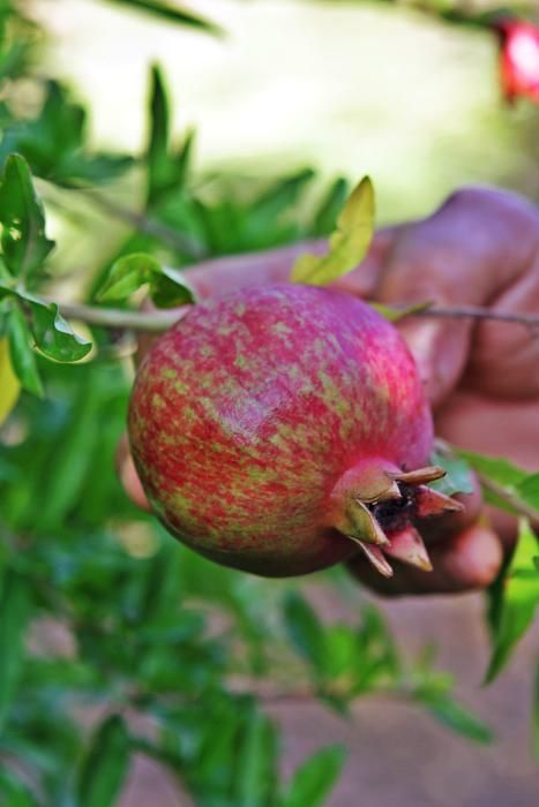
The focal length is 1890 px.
Input: Please report the distance between the lens and the green leaf at (158, 137). A rough figure will do.
Output: 0.63 m.
Input: From the camera, how far is pixel (251, 272)? A rough figure will do.
Output: 0.60 m.
Input: What's the z-distance of pixel (494, 273) from the camera? A rough figure will do.
Output: 0.63 m.
Input: What is the distance between the camera and pixel (94, 610)? A rough figure will do.
Output: 0.67 m.
